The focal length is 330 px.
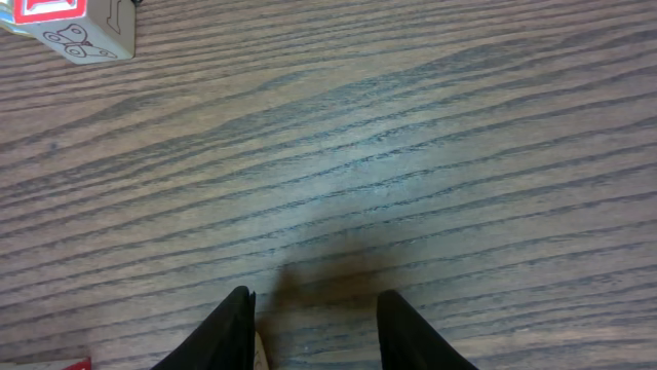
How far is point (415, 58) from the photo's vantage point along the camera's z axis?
148 millimetres

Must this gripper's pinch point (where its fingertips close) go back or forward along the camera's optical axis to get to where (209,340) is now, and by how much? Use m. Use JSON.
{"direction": "back", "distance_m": 0.031}

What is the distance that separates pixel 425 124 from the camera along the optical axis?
142mm

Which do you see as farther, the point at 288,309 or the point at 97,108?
the point at 97,108

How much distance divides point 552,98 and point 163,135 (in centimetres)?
17.0

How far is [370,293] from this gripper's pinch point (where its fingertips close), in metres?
0.041

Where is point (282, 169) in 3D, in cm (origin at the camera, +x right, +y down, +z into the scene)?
(-1.8, -0.6, 14.3)

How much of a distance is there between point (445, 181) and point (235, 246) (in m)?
0.091

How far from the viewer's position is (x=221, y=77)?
0.152 m

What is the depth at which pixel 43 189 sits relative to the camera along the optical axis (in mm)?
148

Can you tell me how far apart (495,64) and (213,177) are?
133 mm

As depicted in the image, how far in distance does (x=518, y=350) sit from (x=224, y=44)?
0.178 meters

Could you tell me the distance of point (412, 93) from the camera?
0.475ft

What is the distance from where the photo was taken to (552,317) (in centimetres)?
12.5

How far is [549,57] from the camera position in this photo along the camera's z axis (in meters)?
0.143

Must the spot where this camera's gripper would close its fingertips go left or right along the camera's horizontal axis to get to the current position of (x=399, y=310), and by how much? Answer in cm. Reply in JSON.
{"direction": "right", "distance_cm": 1.8}

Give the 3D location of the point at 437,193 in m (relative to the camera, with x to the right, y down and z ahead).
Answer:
(0.046, 0.004, 0.136)

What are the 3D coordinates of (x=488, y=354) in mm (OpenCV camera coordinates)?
(61, 64, 124)

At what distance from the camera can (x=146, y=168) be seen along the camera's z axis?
14.7 centimetres

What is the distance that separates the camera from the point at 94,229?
5.65 inches

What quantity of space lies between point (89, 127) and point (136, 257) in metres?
0.065

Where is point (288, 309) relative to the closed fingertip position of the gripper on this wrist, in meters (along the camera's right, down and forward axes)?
(-0.014, 0.015, 0.037)

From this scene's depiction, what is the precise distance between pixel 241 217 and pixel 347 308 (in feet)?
0.187
